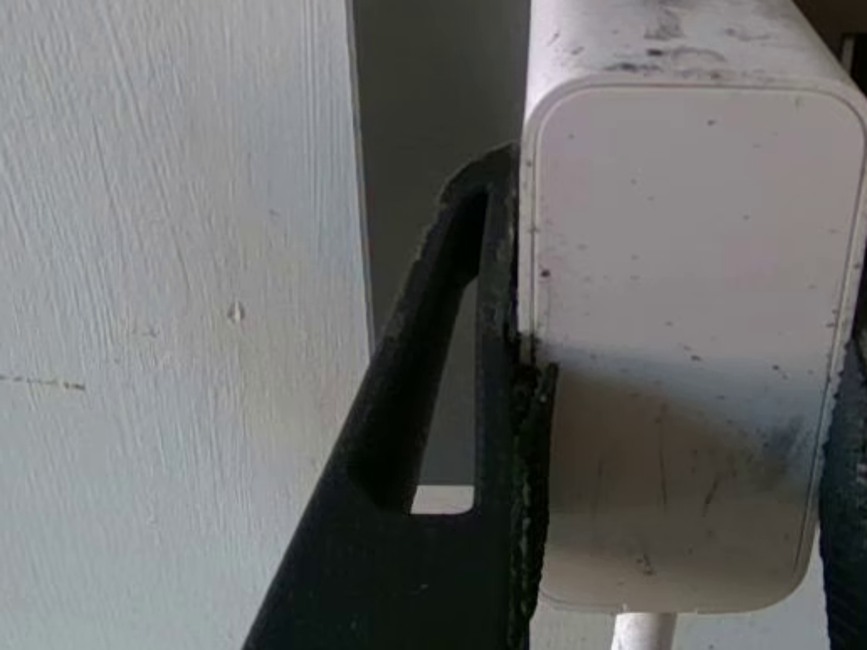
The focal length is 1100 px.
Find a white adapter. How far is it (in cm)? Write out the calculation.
Pixel: (701, 140)
Edge pixels: (518, 275), (855, 287)
Size in the image = √((855 − 518)² + (287 − 275)²) = 337 px
Real size ≈ 3.0 cm
Distance = focal length × real size / size in the image = 1100 × 3.0 / 337 = 9.8 cm
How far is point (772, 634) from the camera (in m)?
0.187
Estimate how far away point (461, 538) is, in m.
0.079
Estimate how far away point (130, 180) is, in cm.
15.1
